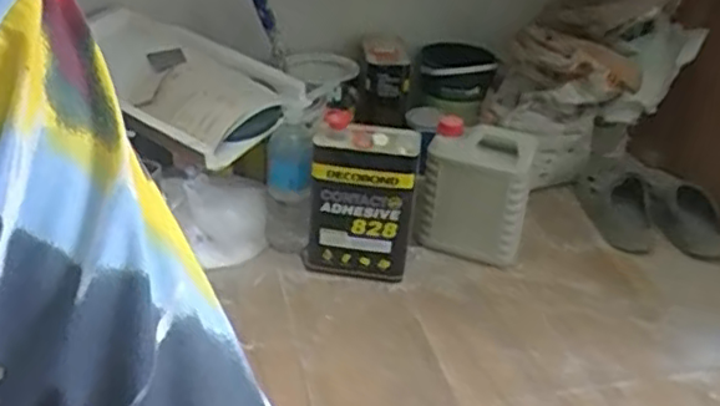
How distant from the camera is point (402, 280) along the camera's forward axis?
1.23 meters

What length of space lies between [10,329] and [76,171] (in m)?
0.04

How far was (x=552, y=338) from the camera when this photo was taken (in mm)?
1143

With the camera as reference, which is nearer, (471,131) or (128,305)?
(128,305)

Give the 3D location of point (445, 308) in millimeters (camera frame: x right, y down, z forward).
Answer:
(134, 165, 1173)

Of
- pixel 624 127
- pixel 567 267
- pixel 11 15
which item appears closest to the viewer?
pixel 11 15

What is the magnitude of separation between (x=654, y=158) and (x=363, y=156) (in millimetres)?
888

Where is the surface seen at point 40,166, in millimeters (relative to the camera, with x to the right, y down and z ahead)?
(-85, -10, 199)

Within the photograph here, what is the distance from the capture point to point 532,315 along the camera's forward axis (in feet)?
3.88

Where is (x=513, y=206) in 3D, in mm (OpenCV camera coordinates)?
(245, 5, 1188)

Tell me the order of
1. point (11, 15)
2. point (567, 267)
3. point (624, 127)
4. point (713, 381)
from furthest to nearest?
1. point (624, 127)
2. point (567, 267)
3. point (713, 381)
4. point (11, 15)

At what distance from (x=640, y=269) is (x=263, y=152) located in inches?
27.31

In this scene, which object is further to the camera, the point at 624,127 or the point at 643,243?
the point at 624,127

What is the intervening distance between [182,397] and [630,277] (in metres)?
1.18

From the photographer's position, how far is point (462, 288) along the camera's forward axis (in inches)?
48.85

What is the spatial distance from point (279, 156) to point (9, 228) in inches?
40.94

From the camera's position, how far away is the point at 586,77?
126.9cm

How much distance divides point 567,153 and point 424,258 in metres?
0.41

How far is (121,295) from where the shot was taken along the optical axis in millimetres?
203

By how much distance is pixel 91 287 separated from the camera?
0.20 m

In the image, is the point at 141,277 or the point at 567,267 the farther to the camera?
the point at 567,267

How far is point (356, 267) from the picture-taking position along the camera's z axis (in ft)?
4.03

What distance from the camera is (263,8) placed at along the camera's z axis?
4.437 ft
